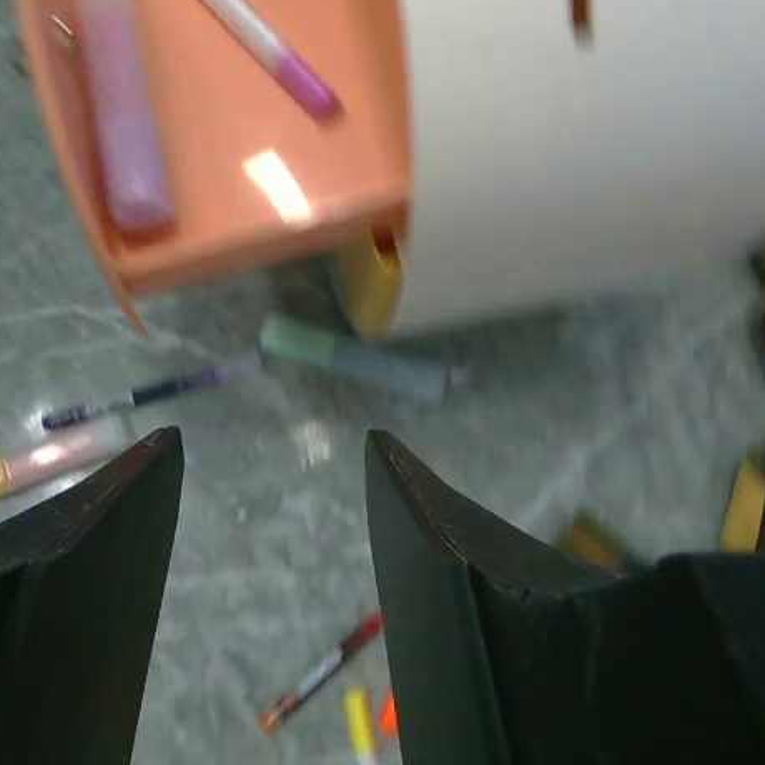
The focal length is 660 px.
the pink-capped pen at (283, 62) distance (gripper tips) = 17.6 cm.
